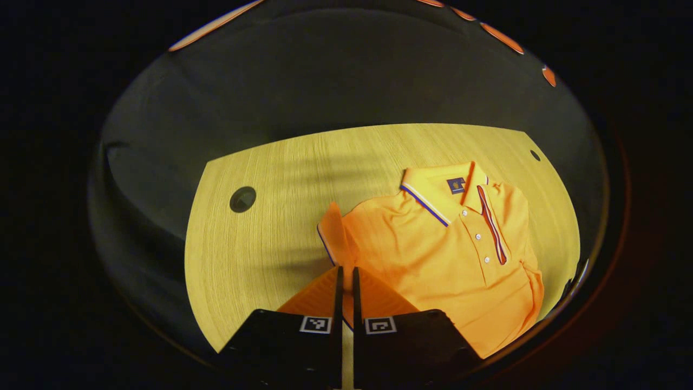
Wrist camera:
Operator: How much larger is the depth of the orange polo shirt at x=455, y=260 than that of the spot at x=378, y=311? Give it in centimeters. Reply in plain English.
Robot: Looks like 12.3 centimetres.
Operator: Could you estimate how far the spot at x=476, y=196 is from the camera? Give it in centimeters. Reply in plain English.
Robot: Roughly 24.0 centimetres from the viewpoint.
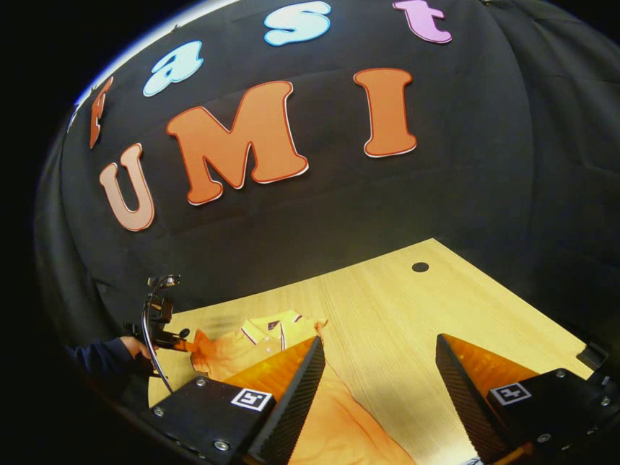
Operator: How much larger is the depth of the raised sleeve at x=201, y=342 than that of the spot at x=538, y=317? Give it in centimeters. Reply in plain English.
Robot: Looks like 26.6 centimetres.
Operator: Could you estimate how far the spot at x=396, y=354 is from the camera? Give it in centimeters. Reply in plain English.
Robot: Roughly 39.1 centimetres from the viewpoint.
